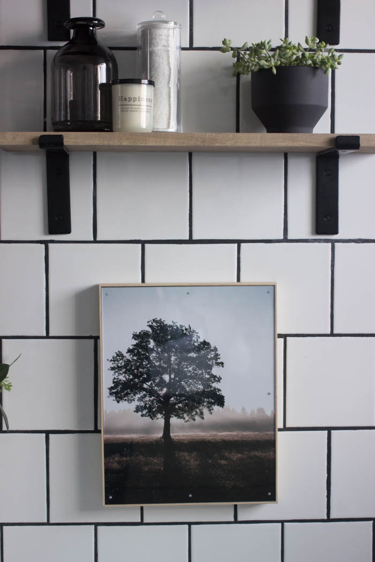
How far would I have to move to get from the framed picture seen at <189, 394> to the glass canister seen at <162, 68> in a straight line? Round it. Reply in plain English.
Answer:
The distance is about 0.5 meters.
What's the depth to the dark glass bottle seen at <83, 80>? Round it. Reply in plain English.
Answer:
That's 1.3 meters.
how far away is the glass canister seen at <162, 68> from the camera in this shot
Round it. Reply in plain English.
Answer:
Looks like 1.3 meters.
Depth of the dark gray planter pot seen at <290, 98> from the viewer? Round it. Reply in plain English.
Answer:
I'd say 1.3 meters.
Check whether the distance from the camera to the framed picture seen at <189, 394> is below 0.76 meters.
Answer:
No
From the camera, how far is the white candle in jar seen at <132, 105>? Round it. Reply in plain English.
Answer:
Around 1.2 meters.
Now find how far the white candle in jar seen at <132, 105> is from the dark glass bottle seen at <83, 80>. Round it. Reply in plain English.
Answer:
About 0.1 meters.
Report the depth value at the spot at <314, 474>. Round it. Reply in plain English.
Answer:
1.4 meters from the camera.
